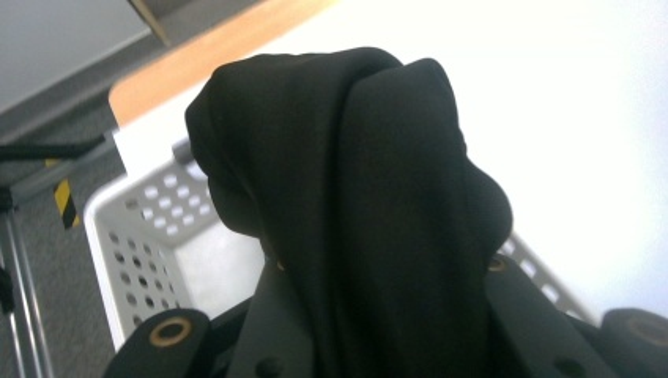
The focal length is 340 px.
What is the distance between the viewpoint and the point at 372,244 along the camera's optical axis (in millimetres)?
68

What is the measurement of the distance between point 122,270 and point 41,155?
1.193 metres

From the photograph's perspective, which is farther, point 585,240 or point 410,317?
point 585,240

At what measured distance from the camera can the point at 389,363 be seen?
6.4 centimetres

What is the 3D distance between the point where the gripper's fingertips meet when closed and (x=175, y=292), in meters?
0.198

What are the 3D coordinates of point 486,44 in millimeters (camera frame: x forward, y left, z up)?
(332, -148, 141)

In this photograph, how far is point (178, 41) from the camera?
1.311 meters

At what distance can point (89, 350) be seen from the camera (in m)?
0.876

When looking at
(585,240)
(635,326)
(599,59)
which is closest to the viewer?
(635,326)

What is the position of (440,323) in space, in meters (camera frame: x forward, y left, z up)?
(0.064, -0.020, -0.025)

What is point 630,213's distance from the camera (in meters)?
0.250

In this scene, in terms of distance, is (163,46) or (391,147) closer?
(391,147)

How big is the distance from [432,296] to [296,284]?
2.7 centimetres

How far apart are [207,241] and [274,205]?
0.233 meters

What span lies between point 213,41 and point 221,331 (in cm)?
42.0

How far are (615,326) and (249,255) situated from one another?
24.6 cm

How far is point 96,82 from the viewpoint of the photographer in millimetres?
1258

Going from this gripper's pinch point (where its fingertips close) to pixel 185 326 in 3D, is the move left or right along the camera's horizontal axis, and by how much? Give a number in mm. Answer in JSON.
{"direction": "left", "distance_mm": 38}

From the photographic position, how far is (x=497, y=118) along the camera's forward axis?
29.7 centimetres

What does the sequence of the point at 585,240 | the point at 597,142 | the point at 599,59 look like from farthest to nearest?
1. the point at 599,59
2. the point at 597,142
3. the point at 585,240

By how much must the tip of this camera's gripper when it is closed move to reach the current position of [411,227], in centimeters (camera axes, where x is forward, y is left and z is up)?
(-4.6, -0.6, 0.0)

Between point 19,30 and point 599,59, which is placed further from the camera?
point 19,30

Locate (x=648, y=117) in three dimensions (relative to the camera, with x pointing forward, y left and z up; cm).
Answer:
(27.9, -25.8, 5.9)

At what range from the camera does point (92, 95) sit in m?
1.245

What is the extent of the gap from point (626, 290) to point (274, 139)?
273 millimetres

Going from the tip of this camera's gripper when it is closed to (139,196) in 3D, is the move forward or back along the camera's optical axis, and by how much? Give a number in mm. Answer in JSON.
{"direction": "forward", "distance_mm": 115}

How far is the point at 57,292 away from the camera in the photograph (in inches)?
37.70
